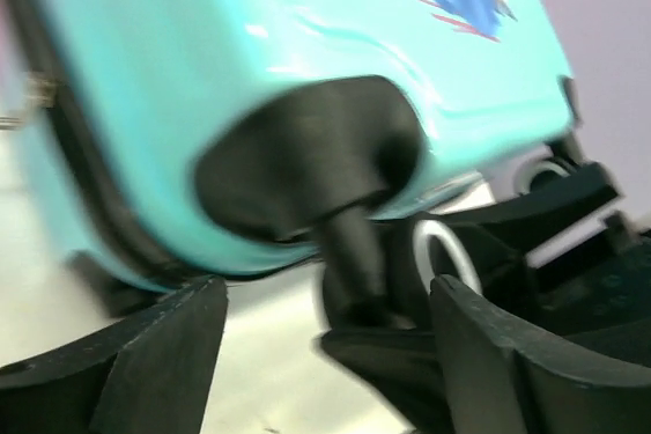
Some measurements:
What is the lateral distance, with direction, from the gripper tips to the zipper slider at (39, 85)? Round it.
Answer: left 14 centimetres
Along the line the hand is pointing, how far ahead of the fingertips does the zipper slider at (39, 85) lie? Round it.
Answer: 11 centimetres
